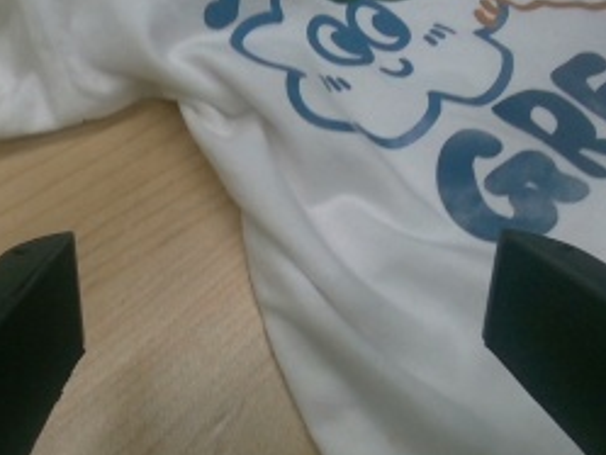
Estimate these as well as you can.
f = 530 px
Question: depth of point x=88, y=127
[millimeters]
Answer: 160 millimeters

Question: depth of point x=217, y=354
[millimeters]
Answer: 131 millimeters

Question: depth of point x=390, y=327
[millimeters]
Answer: 139 millimeters

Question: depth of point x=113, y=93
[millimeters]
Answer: 159 millimeters

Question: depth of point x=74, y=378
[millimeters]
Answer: 123 millimeters

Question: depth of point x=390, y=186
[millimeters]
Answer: 152 millimeters

